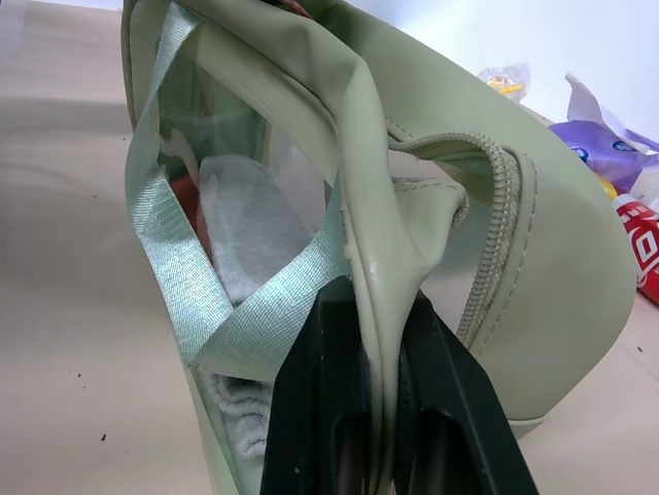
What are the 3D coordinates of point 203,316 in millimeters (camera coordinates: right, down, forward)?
(-44, 25, 147)

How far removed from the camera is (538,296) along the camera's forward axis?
0.093m

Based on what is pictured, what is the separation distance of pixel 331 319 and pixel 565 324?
69mm

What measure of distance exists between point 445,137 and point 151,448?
0.551 ft

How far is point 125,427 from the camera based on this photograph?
17.4 cm

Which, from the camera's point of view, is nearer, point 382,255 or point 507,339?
point 382,255

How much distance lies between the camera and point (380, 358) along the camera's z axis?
6.4cm

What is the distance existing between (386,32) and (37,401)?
0.205 metres

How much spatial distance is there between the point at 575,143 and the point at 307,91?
1.342ft

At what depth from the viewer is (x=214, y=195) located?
202mm

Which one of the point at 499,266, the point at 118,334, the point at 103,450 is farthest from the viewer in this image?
the point at 118,334

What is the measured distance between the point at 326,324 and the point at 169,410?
0.488ft

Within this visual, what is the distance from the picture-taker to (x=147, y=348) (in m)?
0.204

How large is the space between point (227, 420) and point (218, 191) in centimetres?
10.7

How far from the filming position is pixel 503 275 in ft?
0.279

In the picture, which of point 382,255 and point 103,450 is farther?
point 103,450

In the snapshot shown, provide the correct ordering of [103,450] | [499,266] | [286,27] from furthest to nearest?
[103,450]
[286,27]
[499,266]

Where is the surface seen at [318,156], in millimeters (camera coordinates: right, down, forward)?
(-2, -25, 111)

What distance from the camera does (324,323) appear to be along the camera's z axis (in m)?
0.068

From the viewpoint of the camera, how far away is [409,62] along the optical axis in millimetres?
126

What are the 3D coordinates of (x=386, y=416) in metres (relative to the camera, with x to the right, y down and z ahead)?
(0.009, 0.026, 0.063)

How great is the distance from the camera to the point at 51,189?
0.277m

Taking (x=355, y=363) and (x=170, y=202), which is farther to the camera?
(x=170, y=202)
